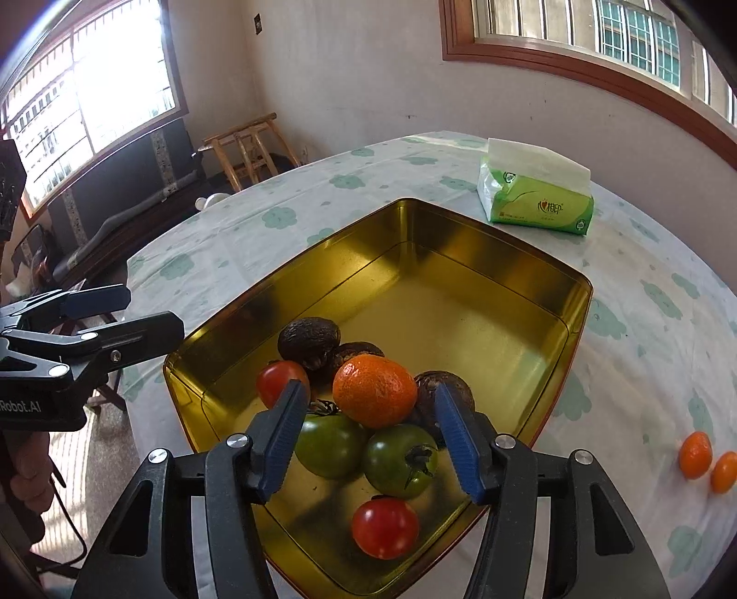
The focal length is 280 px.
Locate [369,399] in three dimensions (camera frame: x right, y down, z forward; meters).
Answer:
(0.000, 0.039, 0.123)

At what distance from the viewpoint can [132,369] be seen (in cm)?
19.7

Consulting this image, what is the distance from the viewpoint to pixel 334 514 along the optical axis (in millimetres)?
123

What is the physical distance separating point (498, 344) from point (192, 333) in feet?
0.672

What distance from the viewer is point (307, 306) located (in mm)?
222

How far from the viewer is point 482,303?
211mm

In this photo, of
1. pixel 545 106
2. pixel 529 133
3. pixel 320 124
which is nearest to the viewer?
pixel 545 106

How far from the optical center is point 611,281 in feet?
0.704

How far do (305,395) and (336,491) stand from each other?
0.222 ft

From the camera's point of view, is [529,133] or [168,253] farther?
[529,133]

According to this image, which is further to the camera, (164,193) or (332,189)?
(164,193)

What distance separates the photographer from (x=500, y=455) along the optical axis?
6.9cm

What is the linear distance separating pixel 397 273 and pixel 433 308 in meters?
0.049

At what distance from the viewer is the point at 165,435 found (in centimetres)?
15.6

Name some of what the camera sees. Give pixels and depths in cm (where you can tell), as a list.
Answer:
- red outer wall [567, 378]
- green tissue pack [534, 197]: 25.1 cm
- mandarin [374, 390]: 12.4 cm

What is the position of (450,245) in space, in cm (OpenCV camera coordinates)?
(7.0, -5.8, 23.5)

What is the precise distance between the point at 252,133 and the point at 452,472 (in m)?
1.518

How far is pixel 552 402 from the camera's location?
0.104 metres
